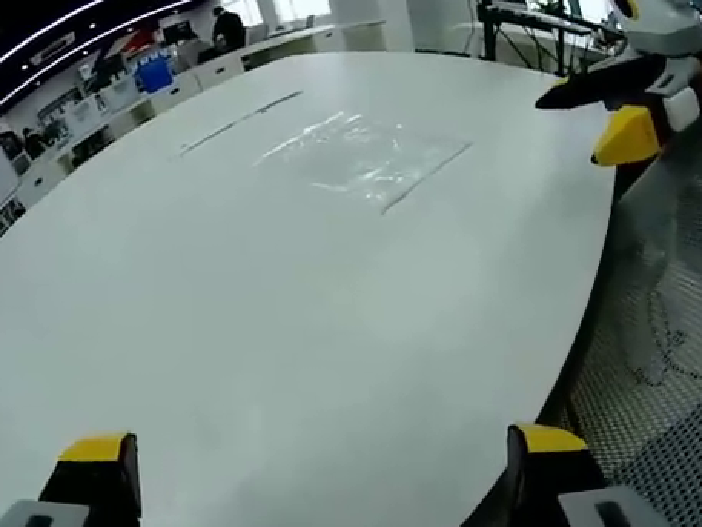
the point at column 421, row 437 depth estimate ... 14.1 cm
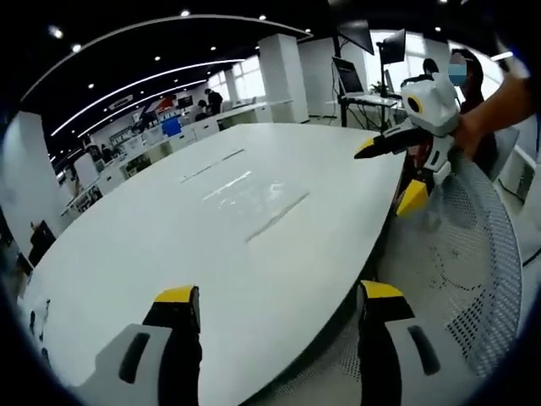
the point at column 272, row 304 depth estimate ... 19.8 cm
